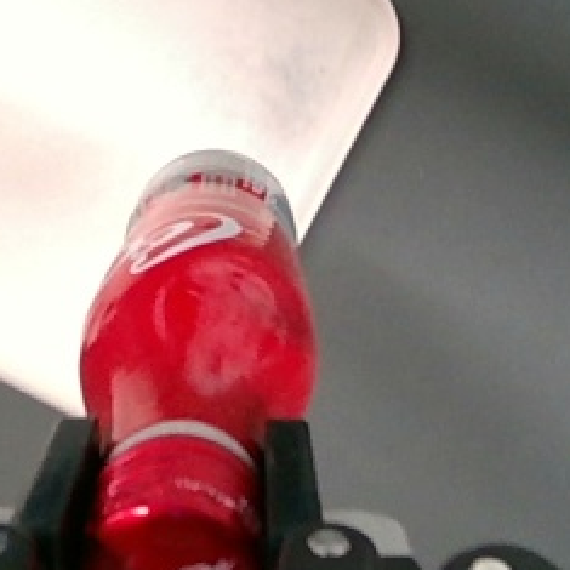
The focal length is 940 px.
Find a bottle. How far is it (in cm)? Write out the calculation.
Pixel: (197, 345)
Edge pixels: (88, 408), (304, 408)
Size in the image = 304 − 88 = 216 px
Physical size ≈ 4.1 cm
Distance = focal length × physical size ÷ size in the image = 940 × 4.1 ÷ 216 = 17.8 cm
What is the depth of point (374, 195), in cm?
48.7
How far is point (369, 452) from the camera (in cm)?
49.9
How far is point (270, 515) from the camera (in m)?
0.12
